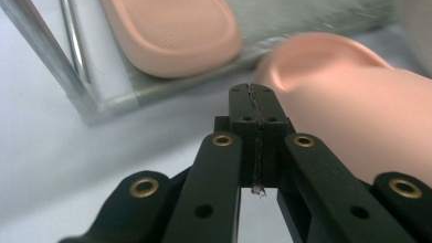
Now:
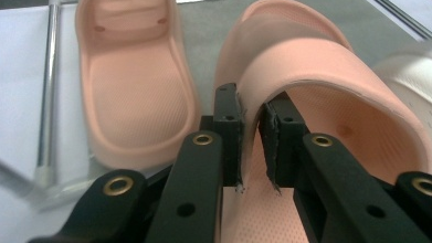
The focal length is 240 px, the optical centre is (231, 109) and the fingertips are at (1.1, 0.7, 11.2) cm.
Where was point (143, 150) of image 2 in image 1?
[186, 51]
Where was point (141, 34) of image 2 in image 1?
out of view
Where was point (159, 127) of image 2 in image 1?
[201, 32]
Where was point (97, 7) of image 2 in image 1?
out of view
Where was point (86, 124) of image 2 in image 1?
[117, 28]
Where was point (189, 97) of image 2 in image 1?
[226, 9]
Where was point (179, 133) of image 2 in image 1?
[221, 40]
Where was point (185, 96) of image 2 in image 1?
[221, 8]
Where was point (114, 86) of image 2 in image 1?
[145, 0]
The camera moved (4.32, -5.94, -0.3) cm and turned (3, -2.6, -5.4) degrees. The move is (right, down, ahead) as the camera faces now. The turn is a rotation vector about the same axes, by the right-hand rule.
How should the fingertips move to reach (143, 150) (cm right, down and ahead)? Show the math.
In image 1: (186, 51)
Lens distortion: small
Without the rotation = (186, 51) rotated by (-3, 2.6, 5.4) degrees = (203, 61)
Shift in y = 61 - 150 = -89 px
Pixels from centre = 61 - 109 = -48 px
Depth = (focal length * move down - pixels from centre * move ahead) / shift = (240 * (-5.94) - (-48) * (-0.3)) / (-89) = (-1425.6 - 14.4) / (-89) = -1440 / (-89) = 16.2 cm
Right of the camera = (x - centre x) * depth / focal length = (143 - 231) * 16.2 / 240 = -5.9 cm
Down from the camera = (y - centre y) * depth / focal length = (150 - 109) * 16.2 / 240 = 2.8 cm
Offset = (right, down, depth) - fingertips = (-5.9, 2.8, 16.2) - (1.1, 0.7, 11.2) = (-7.0, 2.1, 5.0) cm
Between the fingers? no
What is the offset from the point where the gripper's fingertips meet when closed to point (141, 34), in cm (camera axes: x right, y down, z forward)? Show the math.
In image 1: out of view, so can't triangulate
Depth by eye ≈ 24.4 cm
Right of the camera = (x - centre x) * depth / focal length = (141 - 231) * 24.4 / 240 = -9.2 cm
Down from the camera = (y - centre y) * depth / focal length = (34 - 109) * 24.4 / 240 = -7.6 cm
Offset = (right, down, depth) - fingertips = (-9.2, -7.6, 24.4) - (1.1, 0.7, 11.2) = (-10.3, -8.3, 13.2) cm
Between the fingers? no
